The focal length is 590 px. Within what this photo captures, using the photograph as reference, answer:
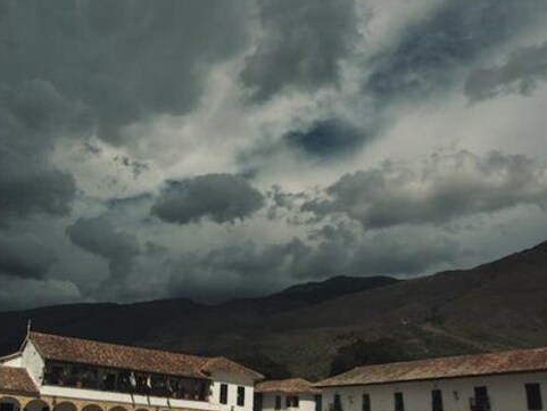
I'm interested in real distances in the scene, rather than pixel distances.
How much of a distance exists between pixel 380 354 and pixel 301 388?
19601mm

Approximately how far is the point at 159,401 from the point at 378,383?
57.8ft

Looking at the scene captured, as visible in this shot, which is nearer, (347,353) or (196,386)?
(196,386)

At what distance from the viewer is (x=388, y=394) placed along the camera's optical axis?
154 feet

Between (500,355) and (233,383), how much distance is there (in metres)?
23.1

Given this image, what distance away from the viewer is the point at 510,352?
42087 mm

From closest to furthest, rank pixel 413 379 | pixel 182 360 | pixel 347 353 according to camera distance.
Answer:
pixel 413 379 < pixel 182 360 < pixel 347 353

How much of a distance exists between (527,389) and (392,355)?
3737 cm

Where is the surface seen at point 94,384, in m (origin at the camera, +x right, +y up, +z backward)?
(-13.89, -13.96, -44.32)

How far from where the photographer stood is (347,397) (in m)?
50.8

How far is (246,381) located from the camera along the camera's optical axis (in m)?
54.8

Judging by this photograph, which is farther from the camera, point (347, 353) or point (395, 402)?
point (347, 353)

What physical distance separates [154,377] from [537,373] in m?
28.1

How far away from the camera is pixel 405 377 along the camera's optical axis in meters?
45.1

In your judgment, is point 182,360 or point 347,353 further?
point 347,353

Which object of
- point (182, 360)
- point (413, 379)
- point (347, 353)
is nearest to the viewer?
point (413, 379)

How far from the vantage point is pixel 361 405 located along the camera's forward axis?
4909cm

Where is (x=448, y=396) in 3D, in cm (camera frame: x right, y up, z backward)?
(1197, -1331, -4229)

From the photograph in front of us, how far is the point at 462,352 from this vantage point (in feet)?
271

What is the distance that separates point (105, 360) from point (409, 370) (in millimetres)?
23778

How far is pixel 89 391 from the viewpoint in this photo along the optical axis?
43.6 metres

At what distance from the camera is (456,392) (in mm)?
41863

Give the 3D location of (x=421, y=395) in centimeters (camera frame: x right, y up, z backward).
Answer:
(1064, -1394, -4433)
